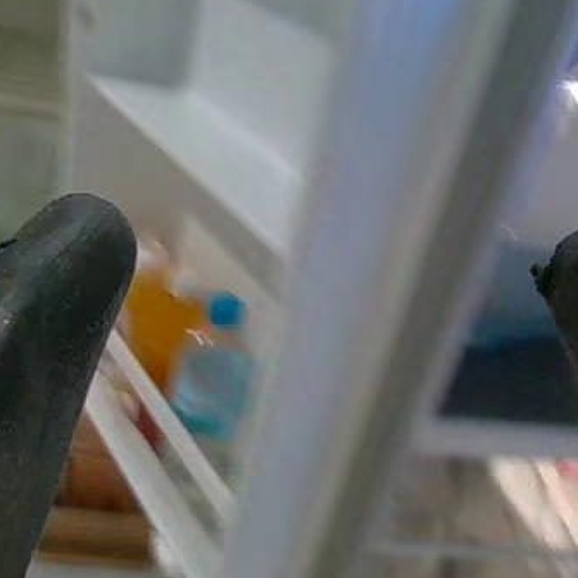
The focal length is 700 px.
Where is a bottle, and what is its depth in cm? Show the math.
Pixel: (207, 399)
Edges: (197, 441), (234, 295)
Apparent span = √((234 - 197)² + (441 - 295)²) = 151 px
True span ≈ 12.6 cm
Depth = focal length · true span / apparent span = 700 · 12.6 / 151 = 58.4 cm
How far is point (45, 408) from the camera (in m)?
0.073
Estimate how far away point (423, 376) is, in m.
0.427
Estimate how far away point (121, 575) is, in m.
0.879
